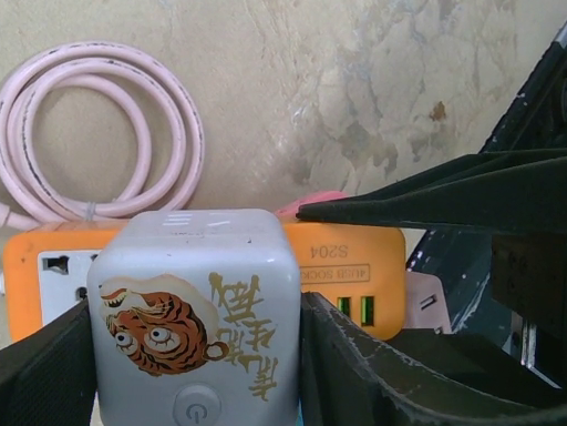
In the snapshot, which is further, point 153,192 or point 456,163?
point 153,192

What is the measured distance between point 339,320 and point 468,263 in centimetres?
26.4

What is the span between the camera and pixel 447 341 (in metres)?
0.190

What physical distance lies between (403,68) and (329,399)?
10.66 inches

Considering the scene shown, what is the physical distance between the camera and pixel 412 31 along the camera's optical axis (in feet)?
1.106

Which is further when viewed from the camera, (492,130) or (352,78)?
(492,130)

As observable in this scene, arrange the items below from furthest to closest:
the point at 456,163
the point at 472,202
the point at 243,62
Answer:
the point at 243,62
the point at 456,163
the point at 472,202

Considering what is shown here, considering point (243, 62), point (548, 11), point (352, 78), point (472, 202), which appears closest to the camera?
point (472, 202)

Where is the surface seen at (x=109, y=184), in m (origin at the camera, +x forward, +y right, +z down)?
(0.239, -0.091, -0.015)

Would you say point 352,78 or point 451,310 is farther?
point 451,310

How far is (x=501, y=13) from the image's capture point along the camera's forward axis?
0.379m

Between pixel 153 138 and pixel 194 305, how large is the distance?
0.156m

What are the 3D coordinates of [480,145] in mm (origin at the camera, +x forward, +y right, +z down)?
(372, 145, -50)

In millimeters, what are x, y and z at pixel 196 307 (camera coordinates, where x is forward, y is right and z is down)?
(115, -22, 23)

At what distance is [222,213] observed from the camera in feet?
0.511

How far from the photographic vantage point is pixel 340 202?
0.623 feet

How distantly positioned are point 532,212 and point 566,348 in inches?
2.08

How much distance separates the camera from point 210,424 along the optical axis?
0.394 feet

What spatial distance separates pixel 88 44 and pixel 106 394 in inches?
6.90

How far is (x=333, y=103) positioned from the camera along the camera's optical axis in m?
0.307

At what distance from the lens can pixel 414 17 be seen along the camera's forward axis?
33.7cm

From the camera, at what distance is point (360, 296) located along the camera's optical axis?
0.620 ft

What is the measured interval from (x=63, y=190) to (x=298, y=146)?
13.9 cm
